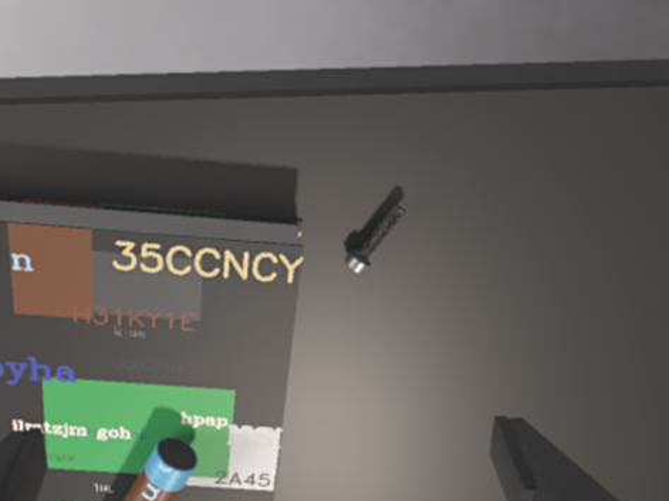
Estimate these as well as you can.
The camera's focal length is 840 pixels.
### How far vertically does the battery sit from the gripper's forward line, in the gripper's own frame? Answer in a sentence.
From the hand camera's perspective, the battery is offset from the gripper centerline by 13.1 cm down.

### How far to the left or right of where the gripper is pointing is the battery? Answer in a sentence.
Laterally, the battery lies away from the gripper tips by 4.3 cm left.

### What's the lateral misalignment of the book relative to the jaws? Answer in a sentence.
The TCP must translate sideways to align with the book, by 7.4 cm left.

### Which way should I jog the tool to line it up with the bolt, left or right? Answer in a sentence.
In this image, the bolt sits on the gripper's right.

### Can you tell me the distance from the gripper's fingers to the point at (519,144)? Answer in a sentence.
Measured from the fingertips, the point at (519,144) is 19.6 cm away.

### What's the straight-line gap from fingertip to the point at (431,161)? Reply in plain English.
Straight-line range from the fingertips to the point at (431,161): 18.4 cm.

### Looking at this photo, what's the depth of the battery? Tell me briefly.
The battery sits 33.4 cm from the camera.

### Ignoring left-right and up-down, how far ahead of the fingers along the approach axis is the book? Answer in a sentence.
Depth-wise, along the approach, the book lies in front of the fingers by 15.8 cm.

